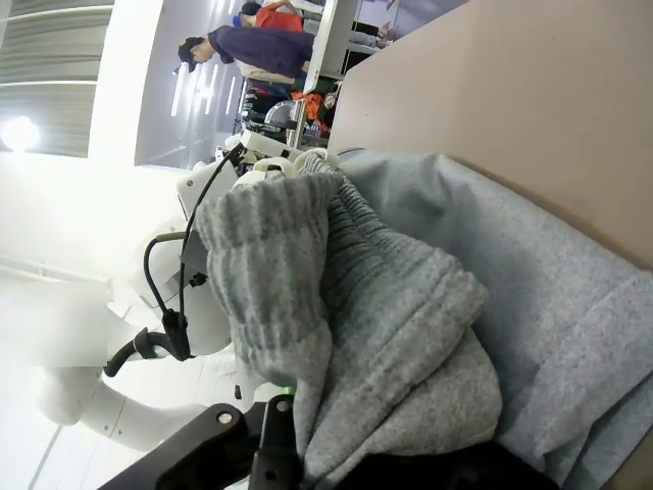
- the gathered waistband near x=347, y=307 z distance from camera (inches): 4
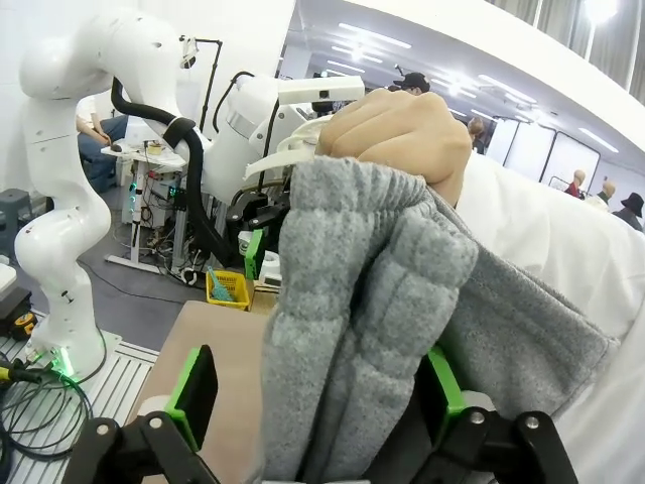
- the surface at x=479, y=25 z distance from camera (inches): 126
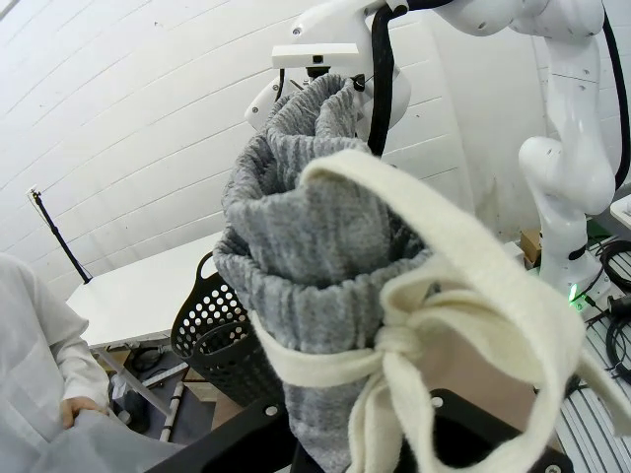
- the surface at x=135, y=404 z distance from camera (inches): 74
